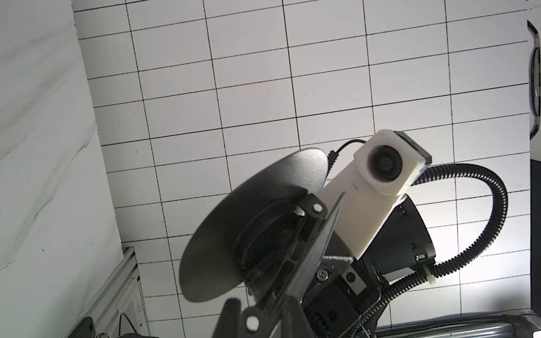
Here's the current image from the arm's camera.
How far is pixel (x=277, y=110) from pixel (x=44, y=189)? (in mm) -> Around 452 mm.
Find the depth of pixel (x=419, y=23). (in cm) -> 64.5 cm.
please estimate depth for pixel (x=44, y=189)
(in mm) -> About 458 mm.
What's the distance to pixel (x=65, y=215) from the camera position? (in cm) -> That's 50.6 cm.
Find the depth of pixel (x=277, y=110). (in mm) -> About 668 mm.
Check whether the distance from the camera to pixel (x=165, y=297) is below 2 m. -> yes
